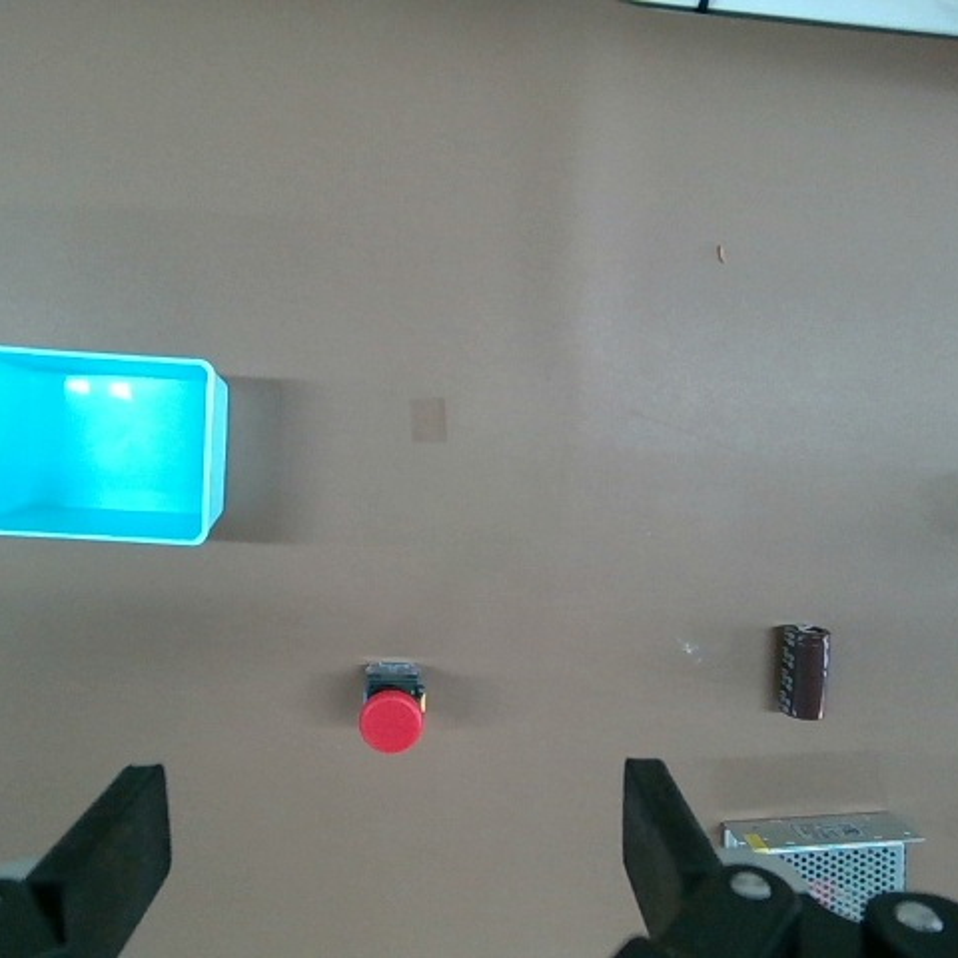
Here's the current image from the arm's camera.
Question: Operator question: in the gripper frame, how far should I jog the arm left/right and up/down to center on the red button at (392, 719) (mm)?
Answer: left: 24 mm; down: 103 mm

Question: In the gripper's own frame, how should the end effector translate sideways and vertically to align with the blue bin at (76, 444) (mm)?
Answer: left: 236 mm; up: 60 mm

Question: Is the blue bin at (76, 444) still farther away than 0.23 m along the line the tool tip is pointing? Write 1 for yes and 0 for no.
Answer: 1

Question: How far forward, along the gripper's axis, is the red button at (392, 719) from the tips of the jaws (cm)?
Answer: approx. 29 cm

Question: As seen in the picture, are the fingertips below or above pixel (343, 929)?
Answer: above

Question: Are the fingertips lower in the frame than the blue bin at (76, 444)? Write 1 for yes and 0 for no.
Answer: 1

